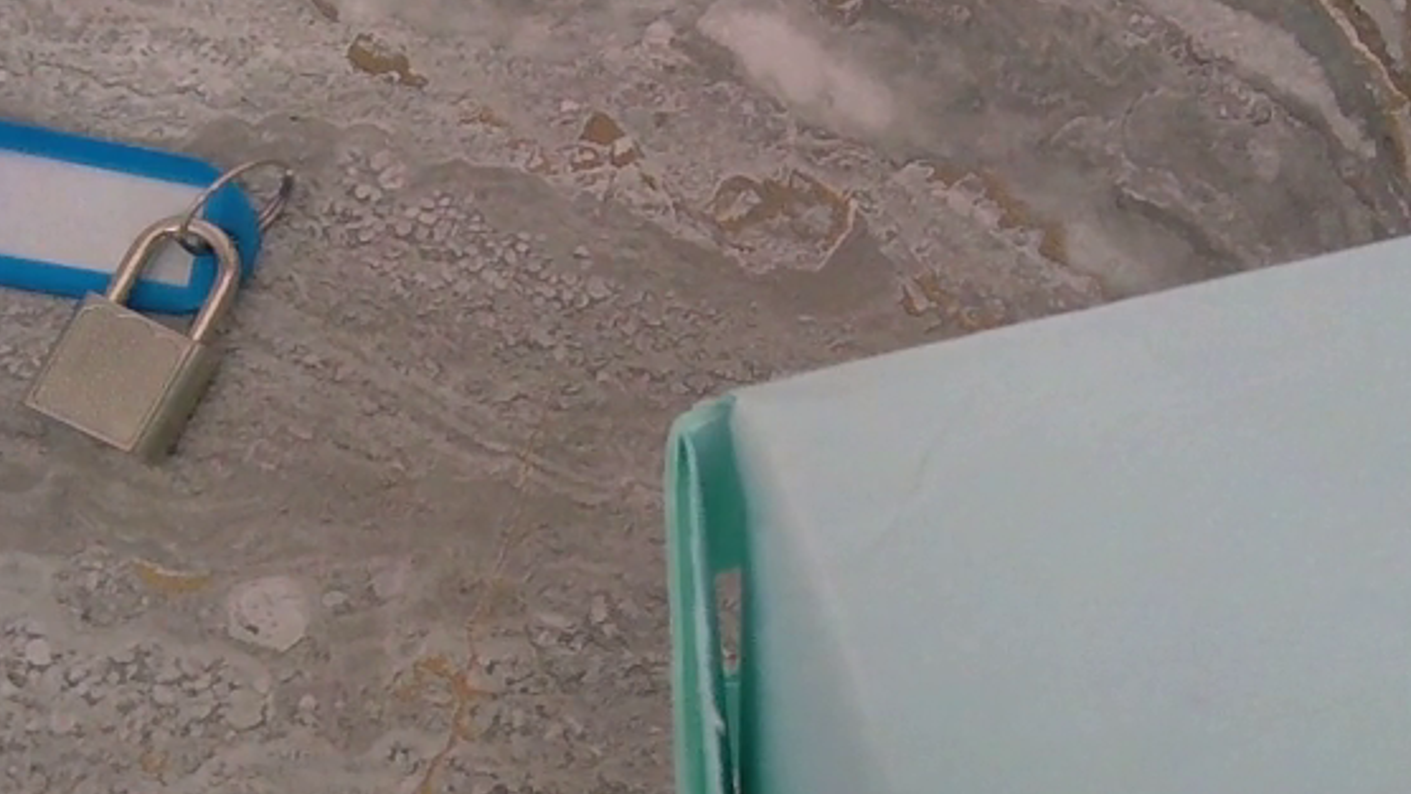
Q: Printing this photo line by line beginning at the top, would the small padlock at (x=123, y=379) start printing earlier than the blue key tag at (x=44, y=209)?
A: no
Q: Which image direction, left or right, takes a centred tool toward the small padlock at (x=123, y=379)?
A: left
